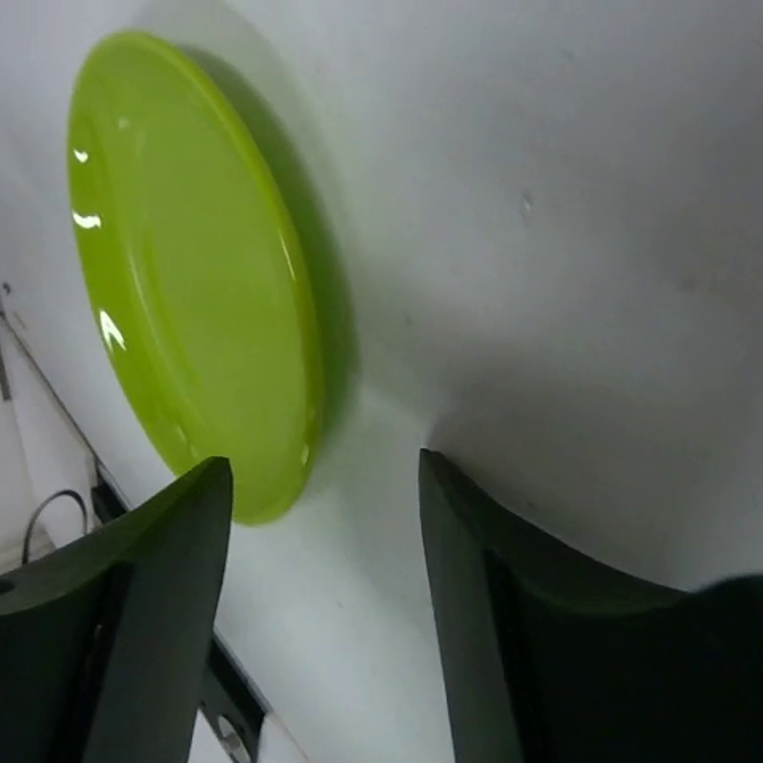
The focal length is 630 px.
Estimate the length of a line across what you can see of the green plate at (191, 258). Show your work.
Actual span ≈ 14.3 cm
Edge pixels: (123, 32), (267, 520)
Apparent span = √((267 − 123)² + (520 − 32)²) = 509 px
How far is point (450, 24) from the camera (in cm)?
10.5
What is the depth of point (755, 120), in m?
0.08
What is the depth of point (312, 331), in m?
0.15
